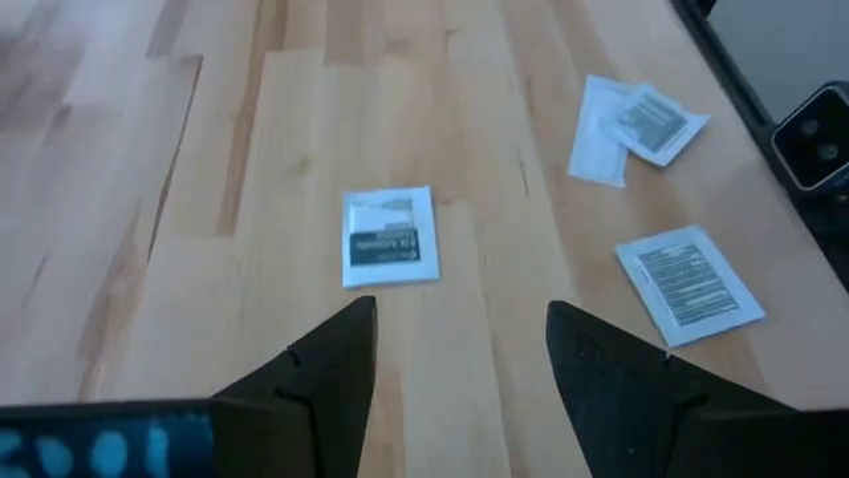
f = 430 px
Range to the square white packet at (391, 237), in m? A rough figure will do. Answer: It's 0.23 metres away.
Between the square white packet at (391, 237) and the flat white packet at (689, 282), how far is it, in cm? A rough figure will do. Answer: Looks like 16 centimetres.
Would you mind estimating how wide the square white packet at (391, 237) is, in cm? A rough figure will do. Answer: 5 centimetres
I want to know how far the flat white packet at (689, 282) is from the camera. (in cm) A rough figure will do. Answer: It's about 22 centimetres away.
